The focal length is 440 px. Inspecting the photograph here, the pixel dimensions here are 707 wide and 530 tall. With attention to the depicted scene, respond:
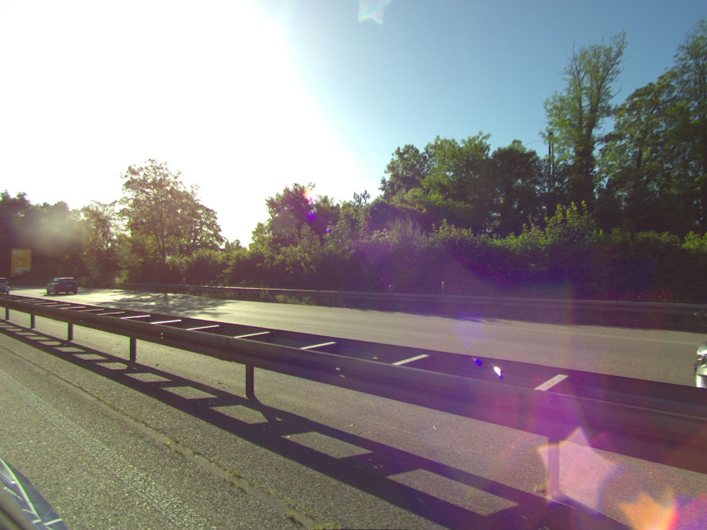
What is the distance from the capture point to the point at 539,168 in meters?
39.7

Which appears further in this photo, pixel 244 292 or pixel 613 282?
pixel 244 292

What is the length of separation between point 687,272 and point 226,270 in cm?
2824

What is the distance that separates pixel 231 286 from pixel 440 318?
20749mm

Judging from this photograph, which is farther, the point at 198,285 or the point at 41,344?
the point at 198,285

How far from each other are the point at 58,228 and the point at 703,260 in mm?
93797

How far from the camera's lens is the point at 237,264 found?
34.6 m

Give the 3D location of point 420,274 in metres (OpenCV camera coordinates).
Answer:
(3.24, 0.45, 21.26)

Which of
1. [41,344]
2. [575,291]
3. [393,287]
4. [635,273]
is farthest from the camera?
[393,287]

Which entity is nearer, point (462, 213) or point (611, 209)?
point (611, 209)

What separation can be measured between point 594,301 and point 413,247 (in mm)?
10246

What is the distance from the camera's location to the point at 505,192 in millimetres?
38629

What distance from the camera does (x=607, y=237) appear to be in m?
17.2

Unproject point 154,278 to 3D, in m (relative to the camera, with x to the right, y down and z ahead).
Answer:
(-19.87, 1.32, 44.87)

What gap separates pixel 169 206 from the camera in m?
43.7

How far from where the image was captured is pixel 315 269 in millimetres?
26880

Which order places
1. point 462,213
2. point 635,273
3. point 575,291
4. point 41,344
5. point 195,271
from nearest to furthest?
point 41,344 → point 635,273 → point 575,291 → point 462,213 → point 195,271

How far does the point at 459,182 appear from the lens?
39403 millimetres

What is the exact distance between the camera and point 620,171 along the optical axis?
3647cm

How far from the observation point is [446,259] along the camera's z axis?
21044 millimetres

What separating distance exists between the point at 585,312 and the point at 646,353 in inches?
253

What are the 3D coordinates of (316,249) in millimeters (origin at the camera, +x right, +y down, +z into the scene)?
(-2307, -920, 27700)

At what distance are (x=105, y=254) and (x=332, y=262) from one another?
5101cm
